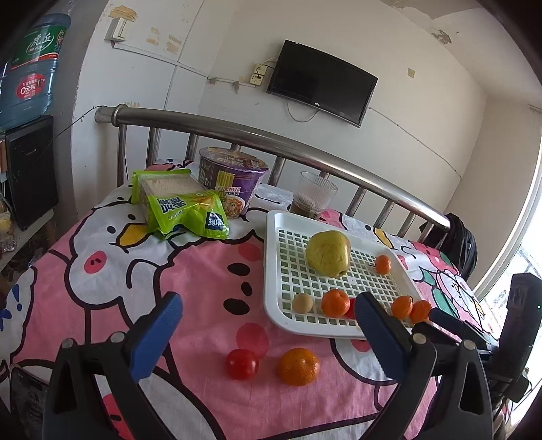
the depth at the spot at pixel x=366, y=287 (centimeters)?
32.5
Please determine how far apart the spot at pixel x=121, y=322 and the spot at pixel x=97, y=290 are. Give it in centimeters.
5.2
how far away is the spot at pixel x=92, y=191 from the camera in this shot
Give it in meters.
0.598
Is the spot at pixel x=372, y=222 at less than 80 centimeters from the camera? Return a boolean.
false
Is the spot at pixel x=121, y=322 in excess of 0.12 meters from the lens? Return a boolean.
true
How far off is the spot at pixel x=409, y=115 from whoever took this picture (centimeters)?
125.5
